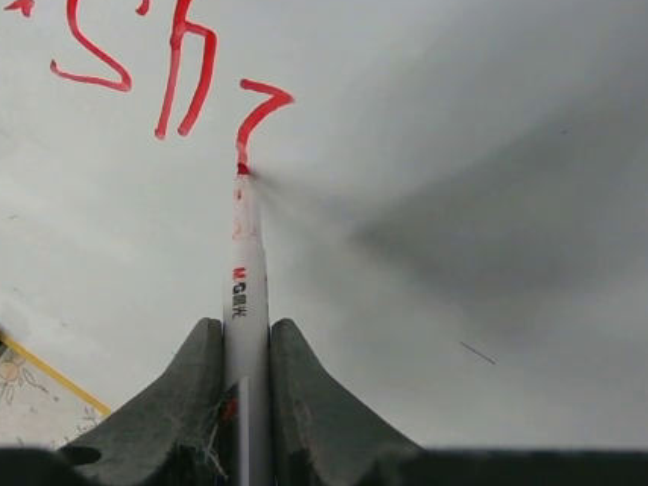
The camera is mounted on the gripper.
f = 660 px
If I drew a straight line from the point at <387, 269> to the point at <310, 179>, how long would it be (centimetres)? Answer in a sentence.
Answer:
I get 3.3 centimetres.
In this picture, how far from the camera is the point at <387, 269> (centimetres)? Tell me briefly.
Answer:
Maybe 18.4 centimetres.
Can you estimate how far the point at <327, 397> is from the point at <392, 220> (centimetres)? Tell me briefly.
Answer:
Close to 8.3 centimetres.
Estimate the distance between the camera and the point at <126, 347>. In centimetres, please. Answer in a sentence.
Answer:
That's 26.7 centimetres.
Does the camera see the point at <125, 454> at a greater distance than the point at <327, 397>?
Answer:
No
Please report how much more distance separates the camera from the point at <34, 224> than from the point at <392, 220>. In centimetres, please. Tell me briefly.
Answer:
About 6.8 centimetres further away.
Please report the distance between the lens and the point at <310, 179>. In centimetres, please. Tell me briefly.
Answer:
Roughly 17.7 centimetres.
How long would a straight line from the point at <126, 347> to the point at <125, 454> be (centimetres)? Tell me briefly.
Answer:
Close to 20.5 centimetres.
